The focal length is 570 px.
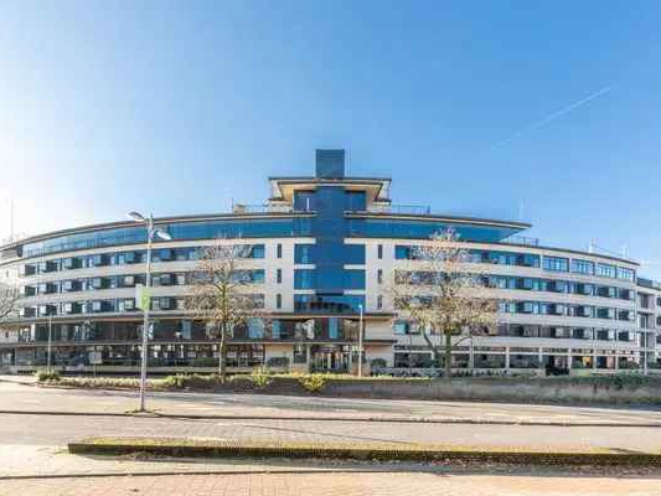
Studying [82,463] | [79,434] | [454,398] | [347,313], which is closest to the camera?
[82,463]

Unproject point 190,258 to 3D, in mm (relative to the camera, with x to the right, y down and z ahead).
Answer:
(-15688, 1178, 63979)

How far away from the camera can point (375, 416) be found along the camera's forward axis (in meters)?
20.9

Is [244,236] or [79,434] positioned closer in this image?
[79,434]

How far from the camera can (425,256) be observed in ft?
150

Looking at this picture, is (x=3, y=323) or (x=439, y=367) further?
(x=3, y=323)

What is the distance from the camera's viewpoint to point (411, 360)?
62330 millimetres

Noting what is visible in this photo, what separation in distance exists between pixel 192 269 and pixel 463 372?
30.2m

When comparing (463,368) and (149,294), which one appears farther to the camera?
(463,368)

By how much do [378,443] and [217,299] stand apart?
1144 inches

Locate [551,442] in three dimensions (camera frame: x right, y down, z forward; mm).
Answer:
(6170, 5424, 16026)

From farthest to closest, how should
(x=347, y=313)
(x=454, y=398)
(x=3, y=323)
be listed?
1. (x=3, y=323)
2. (x=347, y=313)
3. (x=454, y=398)

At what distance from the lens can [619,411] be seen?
2914cm

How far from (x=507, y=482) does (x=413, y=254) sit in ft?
152

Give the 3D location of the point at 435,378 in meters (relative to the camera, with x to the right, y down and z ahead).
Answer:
(6.56, 8.14, 35.63)

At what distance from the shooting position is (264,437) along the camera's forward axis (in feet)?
50.0

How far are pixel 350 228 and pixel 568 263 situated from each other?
1171 inches

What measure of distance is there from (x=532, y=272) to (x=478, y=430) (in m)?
53.3

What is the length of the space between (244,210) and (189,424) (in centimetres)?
5252

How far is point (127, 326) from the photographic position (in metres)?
65.6

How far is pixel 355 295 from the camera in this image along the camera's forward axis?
60640 millimetres

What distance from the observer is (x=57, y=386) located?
3825 cm

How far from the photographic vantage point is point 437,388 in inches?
1378
